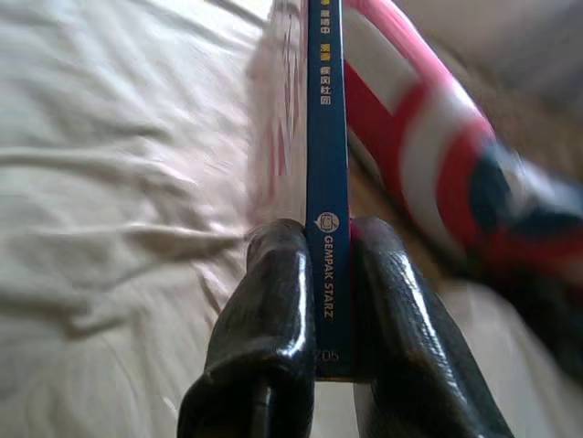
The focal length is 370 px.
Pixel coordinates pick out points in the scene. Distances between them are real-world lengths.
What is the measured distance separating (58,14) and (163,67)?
0.101 metres

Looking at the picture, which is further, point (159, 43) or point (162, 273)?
point (159, 43)

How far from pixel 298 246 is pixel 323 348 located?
21mm

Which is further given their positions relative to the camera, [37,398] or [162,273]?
[162,273]

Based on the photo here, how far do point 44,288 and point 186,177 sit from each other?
0.505 feet

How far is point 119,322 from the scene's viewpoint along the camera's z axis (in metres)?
0.246

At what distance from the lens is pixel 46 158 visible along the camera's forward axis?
26.3 cm

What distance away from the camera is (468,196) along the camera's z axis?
1.856 feet

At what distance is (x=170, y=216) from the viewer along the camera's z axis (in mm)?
312

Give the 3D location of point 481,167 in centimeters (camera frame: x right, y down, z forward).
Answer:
(28.4, -7.6, 55.1)

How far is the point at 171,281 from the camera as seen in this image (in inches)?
11.29

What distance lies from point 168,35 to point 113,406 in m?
0.401

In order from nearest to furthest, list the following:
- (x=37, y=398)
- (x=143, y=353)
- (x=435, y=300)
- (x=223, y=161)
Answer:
(x=435, y=300)
(x=37, y=398)
(x=143, y=353)
(x=223, y=161)

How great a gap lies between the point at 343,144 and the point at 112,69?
1.094ft

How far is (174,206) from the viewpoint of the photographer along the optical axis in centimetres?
31.8

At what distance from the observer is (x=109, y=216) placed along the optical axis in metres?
0.273

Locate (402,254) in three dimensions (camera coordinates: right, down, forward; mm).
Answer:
(22, 7, 73)

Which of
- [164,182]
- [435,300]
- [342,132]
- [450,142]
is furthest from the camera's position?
[450,142]

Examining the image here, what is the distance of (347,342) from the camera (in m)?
0.072

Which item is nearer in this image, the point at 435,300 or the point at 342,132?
the point at 435,300

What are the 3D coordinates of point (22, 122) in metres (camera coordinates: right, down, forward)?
(-0.196, -0.070, 0.264)

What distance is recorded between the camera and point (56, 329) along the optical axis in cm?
22.0
